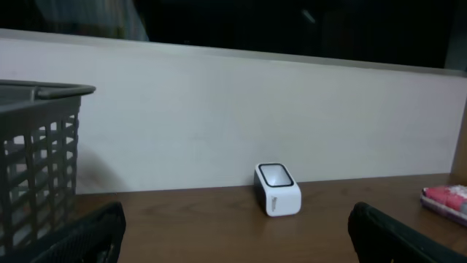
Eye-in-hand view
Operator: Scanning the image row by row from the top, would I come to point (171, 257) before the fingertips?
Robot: No.
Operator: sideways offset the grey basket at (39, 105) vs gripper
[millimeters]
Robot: The side offset from the fingertips to the grey basket at (39, 105) works out to 186mm to the left.
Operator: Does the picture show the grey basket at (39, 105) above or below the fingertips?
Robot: The grey basket at (39, 105) appears above the fingertips in the picture.
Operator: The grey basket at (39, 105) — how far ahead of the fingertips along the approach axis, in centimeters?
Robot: Along the gripper's pointing direction, the grey basket at (39, 105) lies ahead of the fingertips by 14cm.
